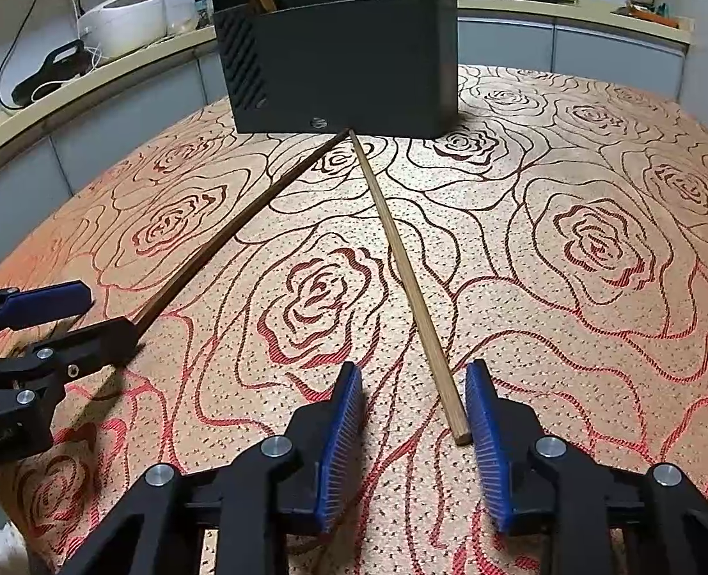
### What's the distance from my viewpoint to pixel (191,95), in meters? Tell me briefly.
Pixel (191,95) has a depth from the camera of 0.831m.

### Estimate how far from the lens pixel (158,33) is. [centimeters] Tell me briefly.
The z-distance from the camera to pixel (158,33) is 92.6cm.

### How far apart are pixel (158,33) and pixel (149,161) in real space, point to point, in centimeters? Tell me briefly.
As the crow flies, pixel (158,33) to pixel (149,161) is 96.1cm.

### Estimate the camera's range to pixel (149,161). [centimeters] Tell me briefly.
The distance between the lens and pixel (149,161) is 35.2cm.

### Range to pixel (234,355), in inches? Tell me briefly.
In this image, the depth of pixel (234,355) is roughly 6.0in.

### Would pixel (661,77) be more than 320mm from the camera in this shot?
Yes

